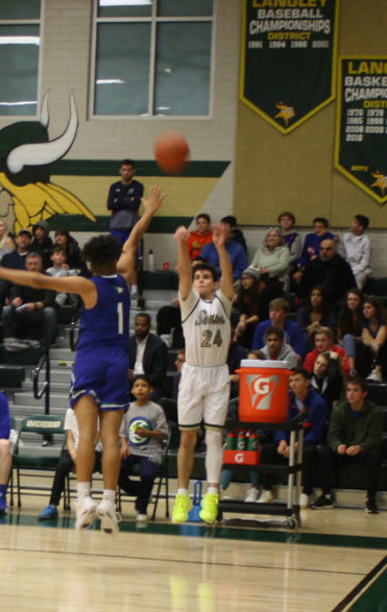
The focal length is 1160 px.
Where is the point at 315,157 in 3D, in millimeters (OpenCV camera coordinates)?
(2016, -2443, 19355)

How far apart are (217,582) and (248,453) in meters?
3.32

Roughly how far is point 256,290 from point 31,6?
801 centimetres

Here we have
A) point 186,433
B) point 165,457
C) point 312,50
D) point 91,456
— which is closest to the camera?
point 91,456

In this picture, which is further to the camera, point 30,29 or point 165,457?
point 30,29

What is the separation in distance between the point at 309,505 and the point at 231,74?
31.1 feet

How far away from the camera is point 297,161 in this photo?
19413 millimetres

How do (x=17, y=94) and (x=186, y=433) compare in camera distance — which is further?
(x=17, y=94)

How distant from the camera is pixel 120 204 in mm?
18620

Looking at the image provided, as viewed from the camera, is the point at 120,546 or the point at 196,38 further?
the point at 196,38

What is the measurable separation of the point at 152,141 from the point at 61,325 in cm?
408

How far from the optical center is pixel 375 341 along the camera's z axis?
49.2ft

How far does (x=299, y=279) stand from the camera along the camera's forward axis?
16829mm

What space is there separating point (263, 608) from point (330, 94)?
13683 mm

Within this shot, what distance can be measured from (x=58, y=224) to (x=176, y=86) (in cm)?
314

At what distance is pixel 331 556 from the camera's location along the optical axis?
9174 mm

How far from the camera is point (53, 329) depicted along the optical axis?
16.4m

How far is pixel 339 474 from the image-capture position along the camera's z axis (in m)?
13.5

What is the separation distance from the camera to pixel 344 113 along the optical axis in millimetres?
19251

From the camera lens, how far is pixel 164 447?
11.8 meters

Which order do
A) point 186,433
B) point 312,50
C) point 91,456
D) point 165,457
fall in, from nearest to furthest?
point 91,456, point 186,433, point 165,457, point 312,50

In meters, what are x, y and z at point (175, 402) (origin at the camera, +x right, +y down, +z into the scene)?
(-0.20, 1.11, 13.30)

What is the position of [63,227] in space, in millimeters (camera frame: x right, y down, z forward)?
(-2270, -1360, 20305)
